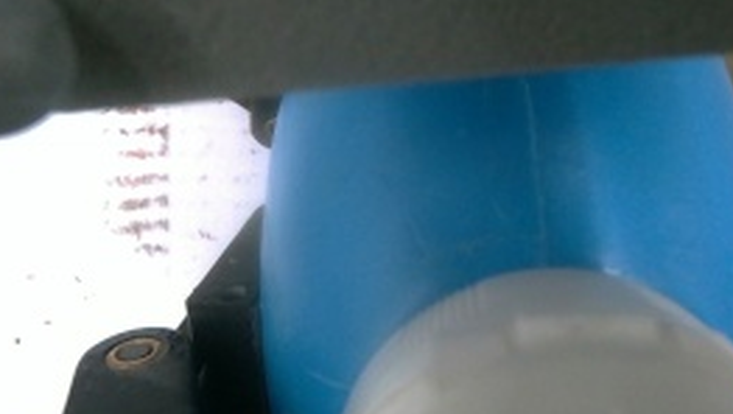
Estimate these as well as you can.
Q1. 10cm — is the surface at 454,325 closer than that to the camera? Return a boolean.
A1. True

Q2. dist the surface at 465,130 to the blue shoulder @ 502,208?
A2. My estimate is 1.1cm.

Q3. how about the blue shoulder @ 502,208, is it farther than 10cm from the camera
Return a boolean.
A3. False

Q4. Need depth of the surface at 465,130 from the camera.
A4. It's 7.7cm away.

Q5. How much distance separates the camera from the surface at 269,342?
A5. Approximately 8.9cm.

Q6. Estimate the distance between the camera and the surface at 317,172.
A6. 8.5cm or so.

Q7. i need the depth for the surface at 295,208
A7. The camera is 8.7cm from the surface at 295,208.

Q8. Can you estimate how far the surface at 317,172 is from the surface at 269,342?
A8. Looks like 2.5cm.

